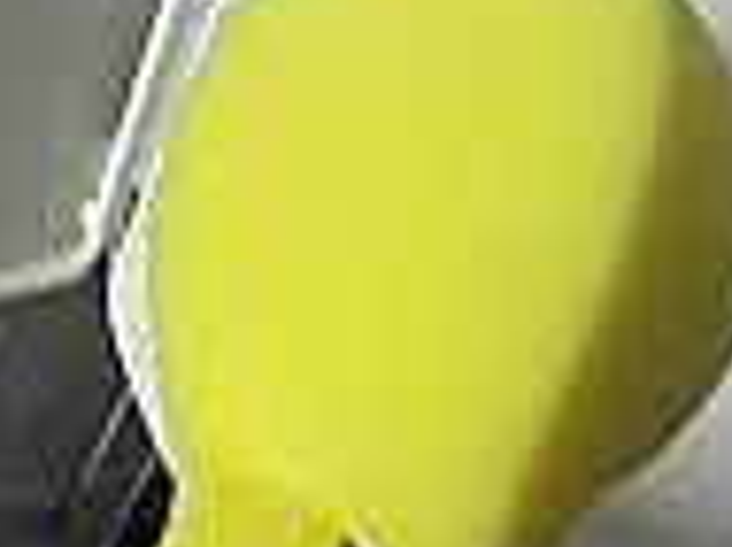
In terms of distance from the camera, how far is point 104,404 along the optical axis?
968mm

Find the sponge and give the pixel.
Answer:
[458, 258]

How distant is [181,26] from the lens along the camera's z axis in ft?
1.256

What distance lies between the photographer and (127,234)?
428mm

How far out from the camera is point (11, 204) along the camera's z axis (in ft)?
1.315

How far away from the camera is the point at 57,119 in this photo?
39.3 centimetres

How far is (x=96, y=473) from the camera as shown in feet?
3.447

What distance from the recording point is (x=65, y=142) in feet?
1.316

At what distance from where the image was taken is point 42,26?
1.206 feet

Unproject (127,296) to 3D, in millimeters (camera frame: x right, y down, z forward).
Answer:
(-154, 15, 421)

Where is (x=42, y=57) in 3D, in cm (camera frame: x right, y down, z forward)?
(-18.9, -12.6, 37.4)
